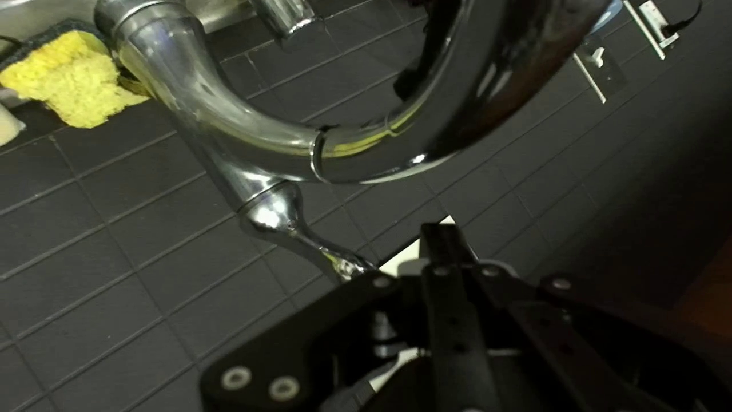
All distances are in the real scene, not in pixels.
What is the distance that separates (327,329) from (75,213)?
0.356 metres

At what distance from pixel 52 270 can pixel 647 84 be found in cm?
78.7

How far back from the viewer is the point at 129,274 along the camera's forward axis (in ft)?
1.191

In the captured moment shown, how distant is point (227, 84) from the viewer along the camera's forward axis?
0.910 feet

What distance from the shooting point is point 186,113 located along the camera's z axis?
0.268 m

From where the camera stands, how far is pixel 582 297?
0.112 metres

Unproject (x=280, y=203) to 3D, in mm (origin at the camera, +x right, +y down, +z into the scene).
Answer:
(-58, -2, 284)

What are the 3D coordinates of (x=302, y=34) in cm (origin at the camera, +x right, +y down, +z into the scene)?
(-5.1, -13.5, 33.1)

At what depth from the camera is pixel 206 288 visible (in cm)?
38.1

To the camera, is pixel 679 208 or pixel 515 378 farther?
pixel 679 208

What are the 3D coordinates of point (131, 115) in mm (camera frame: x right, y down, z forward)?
(-217, -84, 388)

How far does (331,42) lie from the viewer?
18.89 inches

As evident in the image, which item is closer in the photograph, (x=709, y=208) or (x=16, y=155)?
(x=16, y=155)

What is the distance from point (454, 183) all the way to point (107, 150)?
1.171ft

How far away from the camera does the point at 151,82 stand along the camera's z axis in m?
0.272

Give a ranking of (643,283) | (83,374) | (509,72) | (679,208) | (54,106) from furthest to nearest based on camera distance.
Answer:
(679,208) > (643,283) > (83,374) > (54,106) > (509,72)

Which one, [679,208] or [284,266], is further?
[679,208]

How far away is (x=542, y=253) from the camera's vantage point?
1.695 feet

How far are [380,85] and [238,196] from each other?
0.271 m

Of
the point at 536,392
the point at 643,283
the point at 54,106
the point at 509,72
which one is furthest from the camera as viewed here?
the point at 643,283

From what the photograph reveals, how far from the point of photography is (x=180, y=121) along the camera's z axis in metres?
0.273

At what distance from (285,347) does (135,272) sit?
0.330m

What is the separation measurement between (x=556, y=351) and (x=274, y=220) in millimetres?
223
